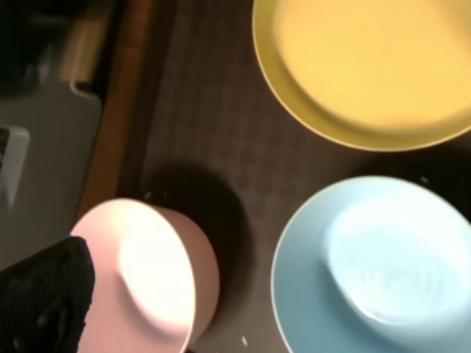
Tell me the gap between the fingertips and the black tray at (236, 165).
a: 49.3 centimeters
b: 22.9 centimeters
b
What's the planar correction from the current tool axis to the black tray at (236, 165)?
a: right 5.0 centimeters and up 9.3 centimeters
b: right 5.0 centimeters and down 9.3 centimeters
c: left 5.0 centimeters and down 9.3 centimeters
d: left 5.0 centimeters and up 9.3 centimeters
c
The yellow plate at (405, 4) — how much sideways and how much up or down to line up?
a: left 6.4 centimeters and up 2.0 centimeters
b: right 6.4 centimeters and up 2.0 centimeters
b
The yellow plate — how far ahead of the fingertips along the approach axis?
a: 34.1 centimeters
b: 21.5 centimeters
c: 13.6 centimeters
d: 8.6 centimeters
b
